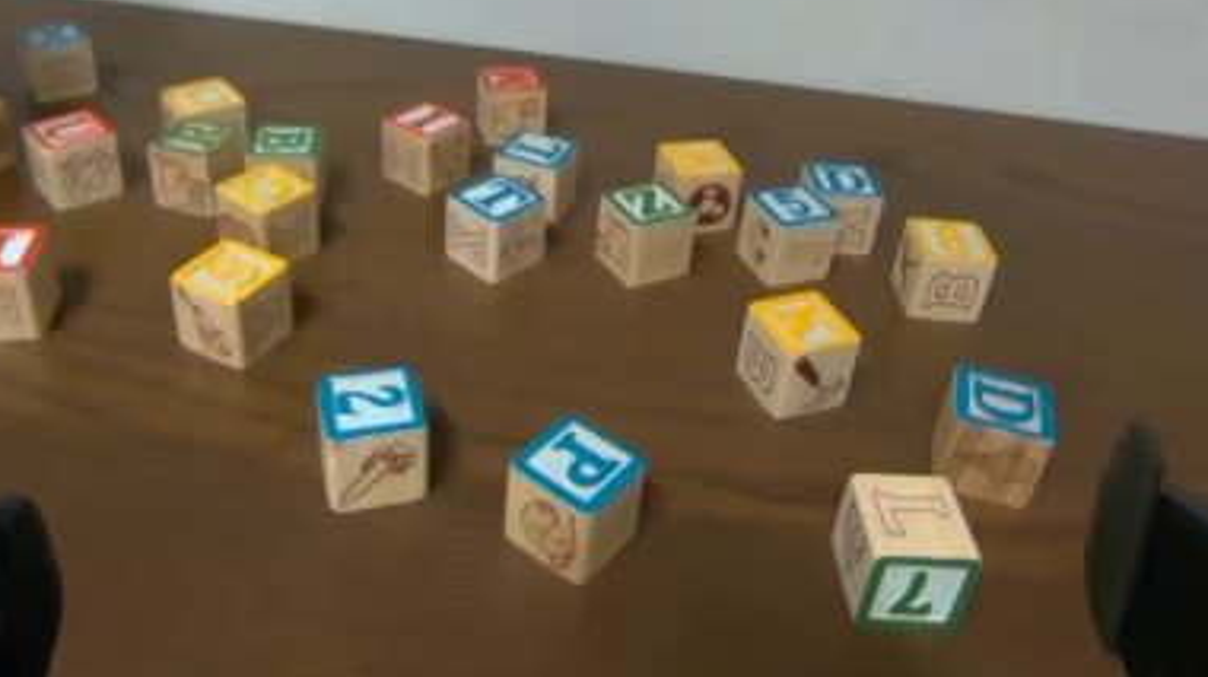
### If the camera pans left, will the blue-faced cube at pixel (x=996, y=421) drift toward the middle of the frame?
no

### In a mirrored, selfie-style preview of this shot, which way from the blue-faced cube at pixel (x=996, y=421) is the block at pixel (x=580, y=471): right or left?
right

